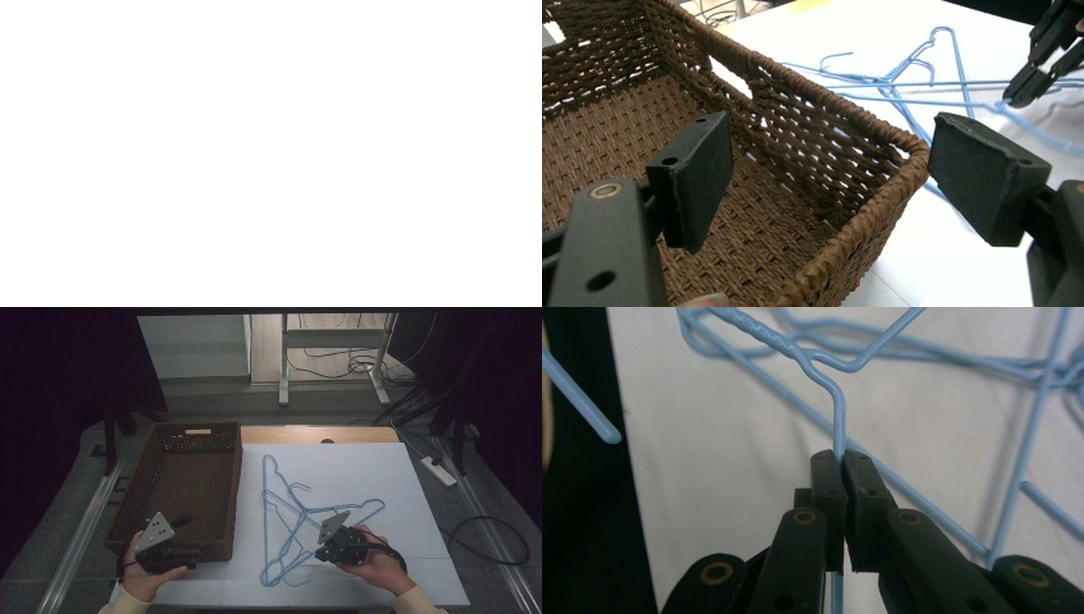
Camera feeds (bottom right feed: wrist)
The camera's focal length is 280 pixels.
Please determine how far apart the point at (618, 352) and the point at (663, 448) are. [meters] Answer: Looks like 0.066 m.
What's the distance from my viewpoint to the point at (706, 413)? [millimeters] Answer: Maybe 154 mm.
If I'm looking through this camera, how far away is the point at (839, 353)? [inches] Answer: Its depth is about 6.3 in.
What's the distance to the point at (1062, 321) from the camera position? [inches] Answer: 6.3 in or so.
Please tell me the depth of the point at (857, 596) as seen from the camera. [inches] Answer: The point at (857, 596) sits about 5.2 in away.
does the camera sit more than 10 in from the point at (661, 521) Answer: no
